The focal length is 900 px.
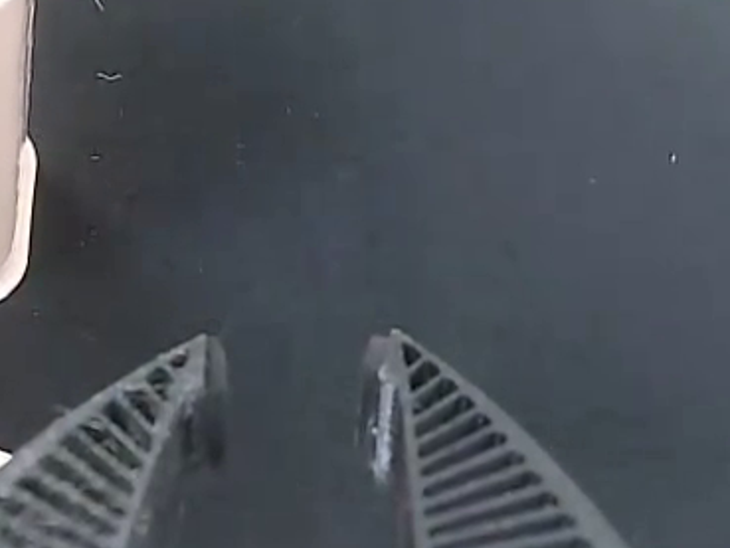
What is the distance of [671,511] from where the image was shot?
0.343 m

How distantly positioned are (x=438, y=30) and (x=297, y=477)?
0.197 meters

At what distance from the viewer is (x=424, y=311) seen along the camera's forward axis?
13.24 inches

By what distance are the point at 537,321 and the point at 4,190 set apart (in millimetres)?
201

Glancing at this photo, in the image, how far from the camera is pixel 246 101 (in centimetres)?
33.9

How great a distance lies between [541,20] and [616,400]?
6.63 inches

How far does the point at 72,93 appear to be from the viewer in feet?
1.037

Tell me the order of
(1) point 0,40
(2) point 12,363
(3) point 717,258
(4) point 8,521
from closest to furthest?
(4) point 8,521
(1) point 0,40
(2) point 12,363
(3) point 717,258

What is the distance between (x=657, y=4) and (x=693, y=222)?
0.110 metres

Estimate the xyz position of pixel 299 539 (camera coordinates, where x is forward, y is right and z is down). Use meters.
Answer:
(0.293, -0.021, 0.085)

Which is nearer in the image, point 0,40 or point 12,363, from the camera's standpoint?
point 0,40

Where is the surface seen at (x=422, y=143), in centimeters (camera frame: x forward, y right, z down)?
(36.0, 2.3, -5.2)

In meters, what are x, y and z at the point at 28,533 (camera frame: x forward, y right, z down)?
(0.091, -0.034, 0.026)

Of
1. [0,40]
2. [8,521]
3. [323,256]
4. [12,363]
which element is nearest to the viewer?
[8,521]

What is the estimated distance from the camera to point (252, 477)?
29.4 centimetres

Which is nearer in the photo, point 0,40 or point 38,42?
point 0,40

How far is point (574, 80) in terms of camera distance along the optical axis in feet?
1.302

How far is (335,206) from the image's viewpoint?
0.338m

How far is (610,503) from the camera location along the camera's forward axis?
33.7 centimetres

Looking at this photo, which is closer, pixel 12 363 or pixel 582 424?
pixel 12 363

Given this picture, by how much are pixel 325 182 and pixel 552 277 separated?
0.097 m

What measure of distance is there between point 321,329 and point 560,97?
155 mm

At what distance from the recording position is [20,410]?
276 mm
